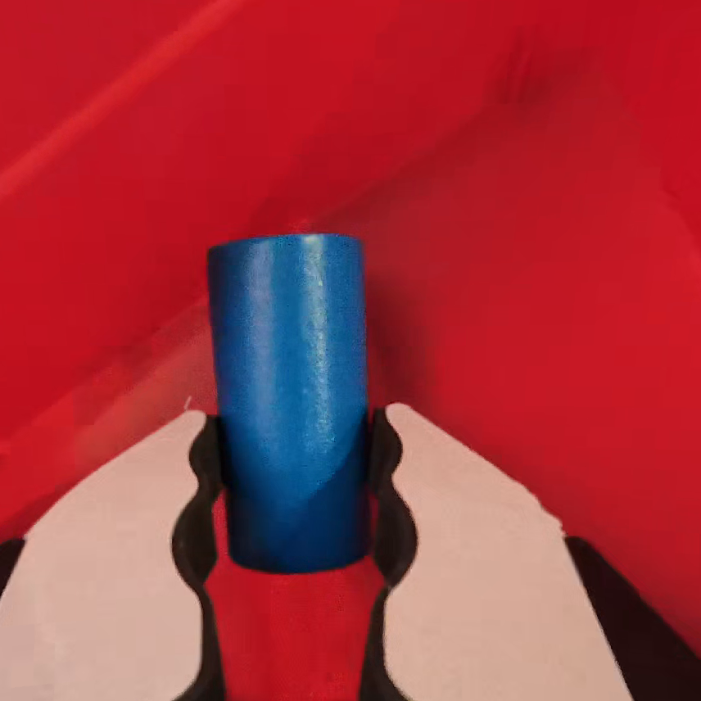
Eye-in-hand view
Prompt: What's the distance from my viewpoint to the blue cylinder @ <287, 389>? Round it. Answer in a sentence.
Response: In camera coordinates, the blue cylinder @ <287, 389> has a depth of 12 centimetres.

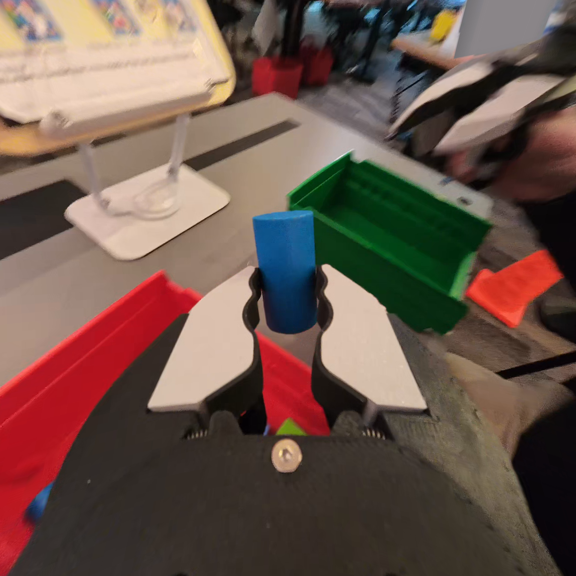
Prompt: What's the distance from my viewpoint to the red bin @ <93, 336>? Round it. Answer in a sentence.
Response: In camera coordinates, the red bin @ <93, 336> has a depth of 21 centimetres.

